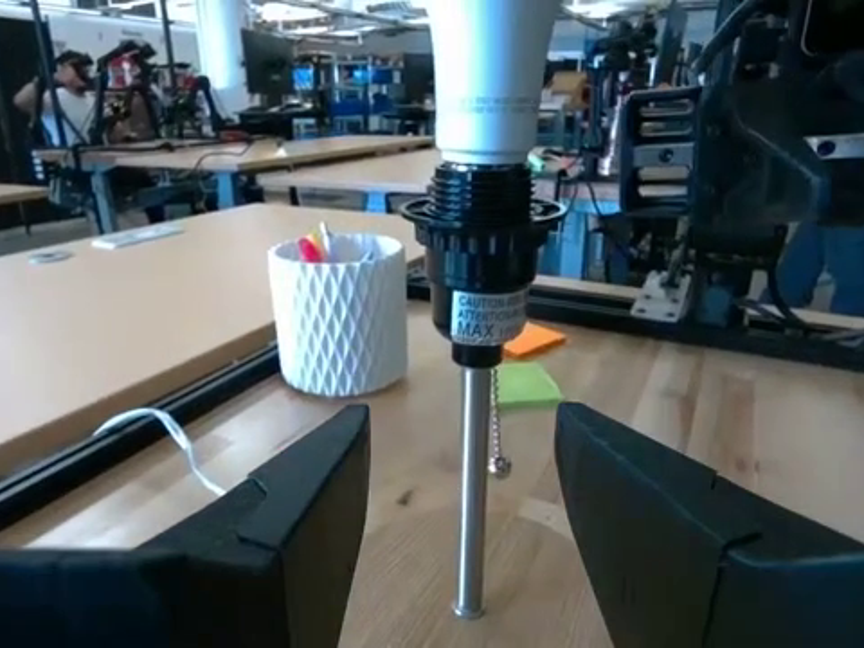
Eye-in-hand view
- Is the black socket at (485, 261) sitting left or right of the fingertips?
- Right
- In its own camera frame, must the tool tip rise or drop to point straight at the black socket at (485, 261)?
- Up
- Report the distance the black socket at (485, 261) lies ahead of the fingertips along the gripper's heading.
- 8.5cm
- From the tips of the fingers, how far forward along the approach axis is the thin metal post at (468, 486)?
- 10.1cm
